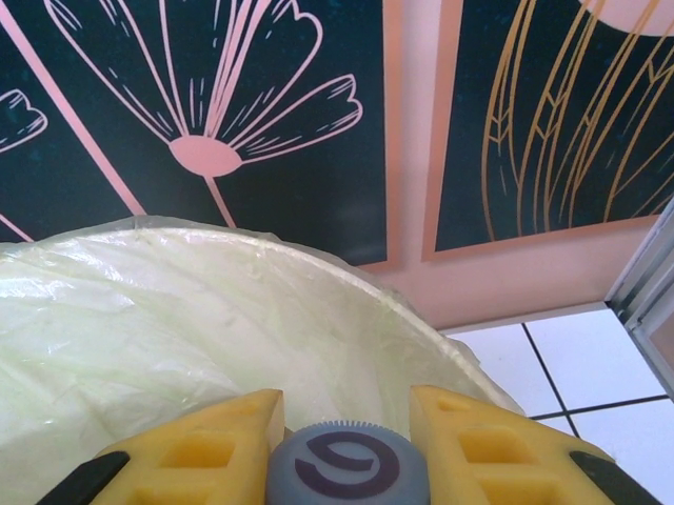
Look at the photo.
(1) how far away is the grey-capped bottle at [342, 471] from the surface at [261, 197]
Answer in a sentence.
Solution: The distance of the surface at [261, 197] from the grey-capped bottle at [342, 471] is about 23.7 cm.
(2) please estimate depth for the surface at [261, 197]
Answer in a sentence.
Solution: The camera sees the surface at [261, 197] at a depth of 29.2 cm.
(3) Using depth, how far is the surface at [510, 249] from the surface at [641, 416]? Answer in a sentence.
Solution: The segment joining the surface at [510, 249] and the surface at [641, 416] has a length of 18.8 cm.
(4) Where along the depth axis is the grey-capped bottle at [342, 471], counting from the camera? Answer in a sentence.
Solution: In camera coordinates, the grey-capped bottle at [342, 471] has a depth of 7.6 cm.
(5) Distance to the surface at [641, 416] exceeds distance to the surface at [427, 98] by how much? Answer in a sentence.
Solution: Measured from the camera, the surface at [641, 416] sits behind the surface at [427, 98] by 11.4 cm.
